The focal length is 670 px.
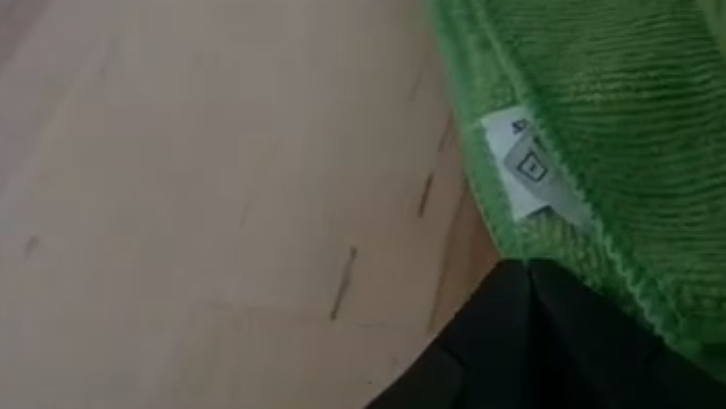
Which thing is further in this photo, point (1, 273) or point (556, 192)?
point (1, 273)

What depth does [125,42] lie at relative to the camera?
160 millimetres

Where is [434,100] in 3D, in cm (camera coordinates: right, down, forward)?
(1.5, -2.1, 13.6)

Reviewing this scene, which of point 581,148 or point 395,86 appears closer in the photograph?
point 581,148

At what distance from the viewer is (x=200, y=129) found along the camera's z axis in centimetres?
14.1

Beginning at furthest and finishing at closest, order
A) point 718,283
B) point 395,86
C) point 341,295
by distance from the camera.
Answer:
point 395,86, point 341,295, point 718,283

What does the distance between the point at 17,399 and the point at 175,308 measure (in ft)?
0.087

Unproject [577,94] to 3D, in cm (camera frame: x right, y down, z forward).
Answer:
(3.9, -2.0, 11.6)

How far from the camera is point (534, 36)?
0.406ft

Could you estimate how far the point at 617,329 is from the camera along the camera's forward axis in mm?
75

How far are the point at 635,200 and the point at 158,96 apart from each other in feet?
0.326

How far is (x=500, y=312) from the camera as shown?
8.2 cm

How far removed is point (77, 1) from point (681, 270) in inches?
5.85

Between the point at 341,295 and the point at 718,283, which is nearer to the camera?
the point at 718,283

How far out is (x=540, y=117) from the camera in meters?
0.113

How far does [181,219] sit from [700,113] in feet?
0.315

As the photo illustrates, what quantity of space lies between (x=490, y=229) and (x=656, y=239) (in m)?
0.028

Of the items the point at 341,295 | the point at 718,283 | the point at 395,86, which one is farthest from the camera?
the point at 395,86

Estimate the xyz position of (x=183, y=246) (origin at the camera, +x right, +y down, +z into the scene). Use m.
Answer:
(-0.031, 0.007, 0.127)

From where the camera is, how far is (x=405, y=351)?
108 mm

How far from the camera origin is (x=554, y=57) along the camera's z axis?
121 mm

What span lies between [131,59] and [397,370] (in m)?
0.094

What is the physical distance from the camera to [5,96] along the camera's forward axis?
15.6cm
